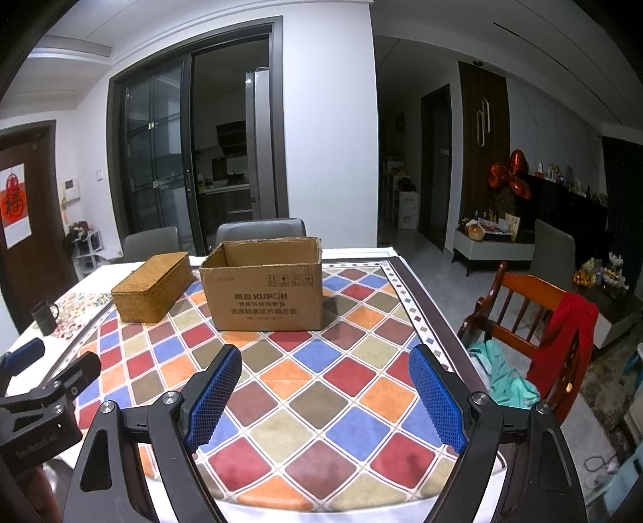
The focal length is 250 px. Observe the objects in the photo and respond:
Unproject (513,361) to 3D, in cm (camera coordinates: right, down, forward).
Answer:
(116.5, 52.0, 114.6)

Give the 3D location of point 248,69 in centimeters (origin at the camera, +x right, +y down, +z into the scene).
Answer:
(-94.7, -255.4, 215.2)

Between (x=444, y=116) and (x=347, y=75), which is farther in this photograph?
(x=444, y=116)

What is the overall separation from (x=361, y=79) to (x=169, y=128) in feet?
4.65

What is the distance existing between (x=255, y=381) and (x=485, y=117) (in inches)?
113.15

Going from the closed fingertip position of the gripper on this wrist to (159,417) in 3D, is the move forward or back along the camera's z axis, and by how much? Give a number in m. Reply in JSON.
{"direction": "back", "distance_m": 0.072}

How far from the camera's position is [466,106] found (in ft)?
5.77

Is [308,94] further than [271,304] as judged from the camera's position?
Yes

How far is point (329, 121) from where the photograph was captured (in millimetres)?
1315

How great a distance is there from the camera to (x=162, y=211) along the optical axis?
1645mm

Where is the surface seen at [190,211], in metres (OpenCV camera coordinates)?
(-1.020, -0.492, 1.631)

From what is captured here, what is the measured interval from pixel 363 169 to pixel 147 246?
1.32m

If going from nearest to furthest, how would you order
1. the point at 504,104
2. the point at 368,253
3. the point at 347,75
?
the point at 368,253 < the point at 347,75 < the point at 504,104

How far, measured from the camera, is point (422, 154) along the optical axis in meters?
3.00

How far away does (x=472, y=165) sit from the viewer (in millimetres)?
2044

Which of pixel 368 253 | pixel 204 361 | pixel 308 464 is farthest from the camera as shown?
pixel 368 253

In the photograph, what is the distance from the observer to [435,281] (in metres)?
2.14

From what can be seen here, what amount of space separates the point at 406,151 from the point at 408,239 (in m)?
1.57

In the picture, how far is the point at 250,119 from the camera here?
1.50 metres

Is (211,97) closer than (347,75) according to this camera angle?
No

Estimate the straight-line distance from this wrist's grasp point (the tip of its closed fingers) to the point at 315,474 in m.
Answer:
0.23

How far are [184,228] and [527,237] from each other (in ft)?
11.22

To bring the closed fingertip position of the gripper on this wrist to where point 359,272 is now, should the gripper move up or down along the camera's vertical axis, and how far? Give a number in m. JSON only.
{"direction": "up", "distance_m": 0.050}

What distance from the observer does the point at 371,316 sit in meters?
0.53

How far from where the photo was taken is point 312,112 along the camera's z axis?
1.28 meters

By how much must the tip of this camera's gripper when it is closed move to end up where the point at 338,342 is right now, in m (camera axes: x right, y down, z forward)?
(0.024, 0.087, 0.328)

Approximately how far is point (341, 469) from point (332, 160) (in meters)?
1.54
